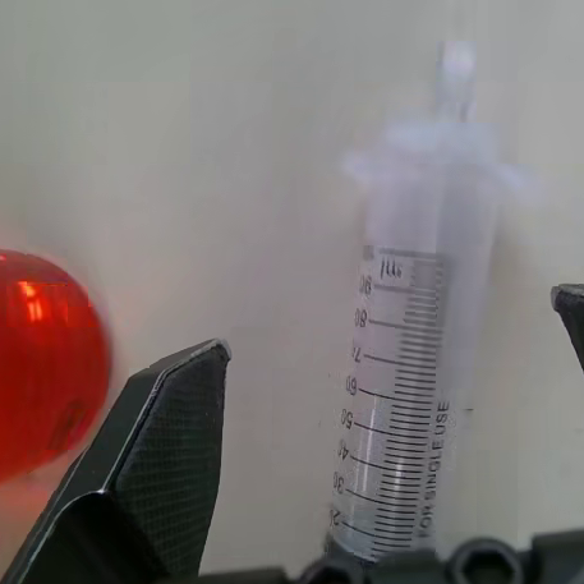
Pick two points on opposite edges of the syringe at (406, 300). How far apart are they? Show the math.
Actual span ≈ 3.3 cm
Endpoints: (360, 297), (483, 307)
Span in pixels = √((483 − 360)² + (307 − 297)²) = 123 px
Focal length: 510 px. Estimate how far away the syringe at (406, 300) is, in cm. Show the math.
Depth = focal length × actual span ÷ span in pixels = 510 × 3.3 ÷ 123 = 13.7 cm
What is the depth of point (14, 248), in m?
0.177
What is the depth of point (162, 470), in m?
0.071
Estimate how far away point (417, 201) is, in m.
0.127
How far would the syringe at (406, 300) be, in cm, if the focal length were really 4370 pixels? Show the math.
Depth = focal length × actual span ÷ span in pixels = 4370 × 3.3 ÷ 123 = 117.2 cm
